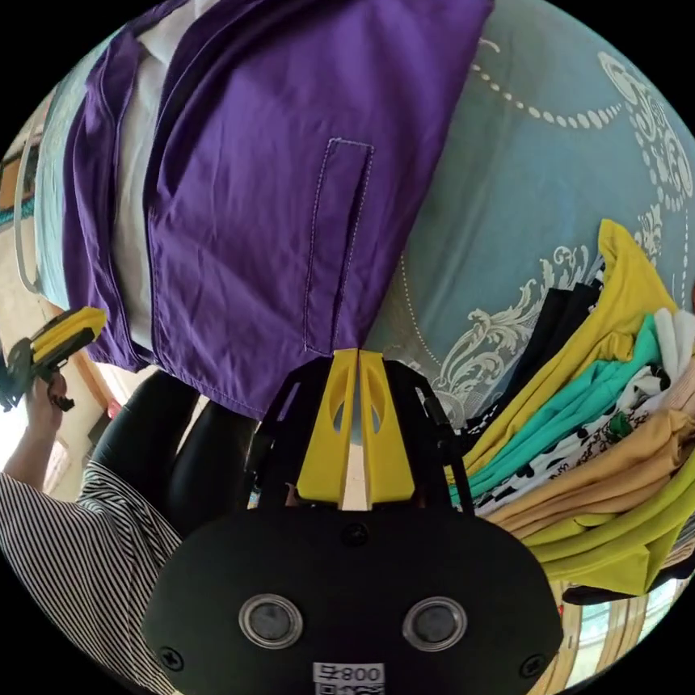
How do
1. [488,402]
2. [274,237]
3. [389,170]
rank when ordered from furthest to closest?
[488,402] > [274,237] > [389,170]

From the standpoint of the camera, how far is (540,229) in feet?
0.37

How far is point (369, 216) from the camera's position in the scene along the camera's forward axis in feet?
0.39

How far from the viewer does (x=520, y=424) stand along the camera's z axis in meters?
0.15

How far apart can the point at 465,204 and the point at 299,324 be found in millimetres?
143

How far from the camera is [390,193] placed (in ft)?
0.36

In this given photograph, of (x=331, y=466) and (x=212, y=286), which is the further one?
(x=212, y=286)

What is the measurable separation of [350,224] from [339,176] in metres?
0.03

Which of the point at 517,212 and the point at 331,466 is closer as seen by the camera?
the point at 331,466

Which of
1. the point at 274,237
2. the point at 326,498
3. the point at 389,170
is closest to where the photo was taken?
the point at 326,498

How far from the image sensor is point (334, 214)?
0.13m

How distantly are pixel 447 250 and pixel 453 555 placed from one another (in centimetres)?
15.9

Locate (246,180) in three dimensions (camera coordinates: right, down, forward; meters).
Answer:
(-0.069, -0.114, 0.124)

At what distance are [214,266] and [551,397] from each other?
0.28 metres

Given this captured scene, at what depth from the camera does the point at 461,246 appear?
0.442ft

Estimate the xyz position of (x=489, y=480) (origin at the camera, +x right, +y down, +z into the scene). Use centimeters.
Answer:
(12.6, 11.7, 15.6)

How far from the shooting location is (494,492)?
150 millimetres

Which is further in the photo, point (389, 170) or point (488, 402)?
point (488, 402)

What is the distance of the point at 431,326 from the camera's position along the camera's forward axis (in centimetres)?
17.1

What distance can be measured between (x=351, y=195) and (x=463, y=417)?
22.9 centimetres

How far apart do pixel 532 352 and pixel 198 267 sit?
28.7cm

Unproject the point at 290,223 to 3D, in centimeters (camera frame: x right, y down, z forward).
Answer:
(-3.7, -8.1, 13.4)

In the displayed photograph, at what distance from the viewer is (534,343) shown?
14.9 centimetres
